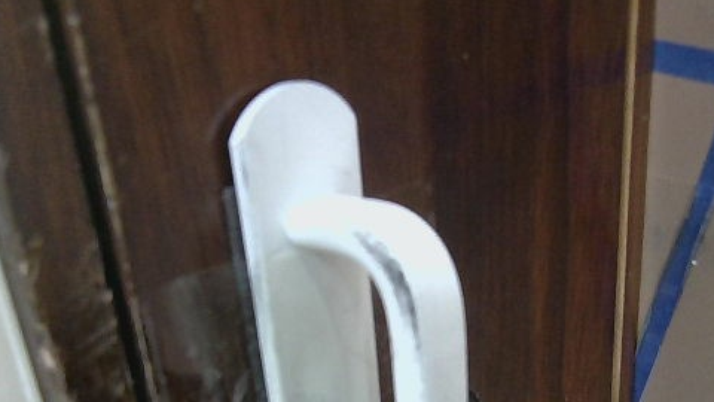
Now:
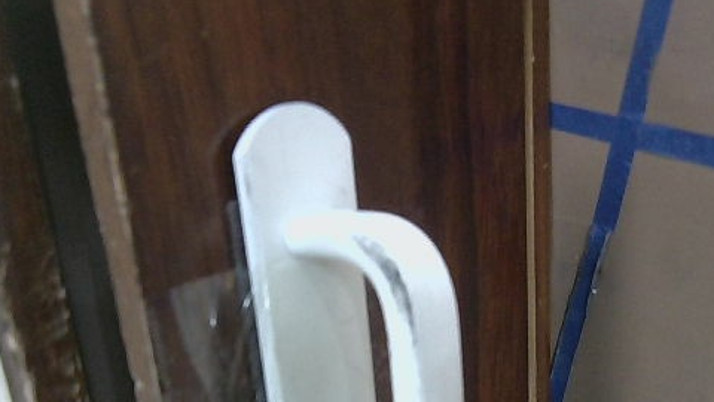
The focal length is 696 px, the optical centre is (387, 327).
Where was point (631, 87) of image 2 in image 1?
out of view
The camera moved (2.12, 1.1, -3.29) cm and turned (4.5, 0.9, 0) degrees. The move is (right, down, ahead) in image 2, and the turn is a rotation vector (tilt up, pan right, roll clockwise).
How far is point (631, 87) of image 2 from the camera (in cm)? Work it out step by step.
In image 1: out of view, so can't triangulate
Estimated depth ≈ 24.6 cm
